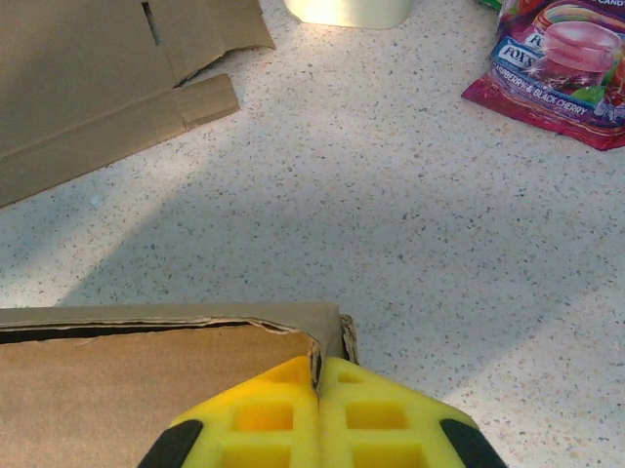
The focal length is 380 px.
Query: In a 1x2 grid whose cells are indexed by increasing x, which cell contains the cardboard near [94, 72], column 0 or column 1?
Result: column 0
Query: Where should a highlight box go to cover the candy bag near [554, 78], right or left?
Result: right
